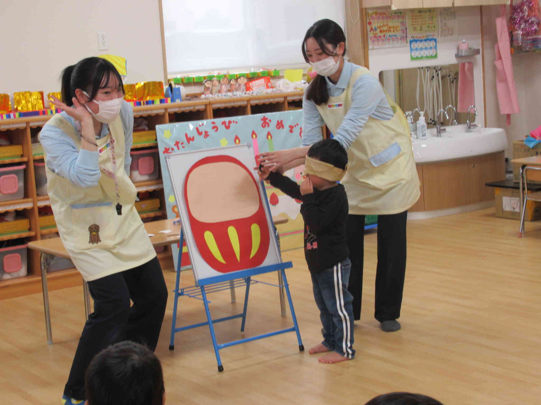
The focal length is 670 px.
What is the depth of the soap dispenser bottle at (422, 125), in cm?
630.1
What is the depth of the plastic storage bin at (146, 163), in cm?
510.2
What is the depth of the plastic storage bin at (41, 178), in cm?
474.6
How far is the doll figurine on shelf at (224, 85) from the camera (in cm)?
557.0
